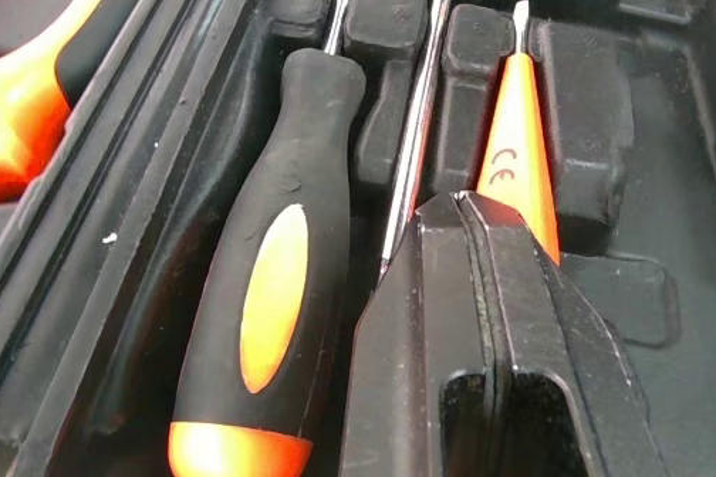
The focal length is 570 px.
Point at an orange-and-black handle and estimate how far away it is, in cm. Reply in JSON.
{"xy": [259, 359], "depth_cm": 8.2}
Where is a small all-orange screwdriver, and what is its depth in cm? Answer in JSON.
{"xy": [514, 178], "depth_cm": 10.7}
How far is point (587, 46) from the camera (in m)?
0.13
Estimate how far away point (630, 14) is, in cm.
15.6
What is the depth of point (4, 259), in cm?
8.4
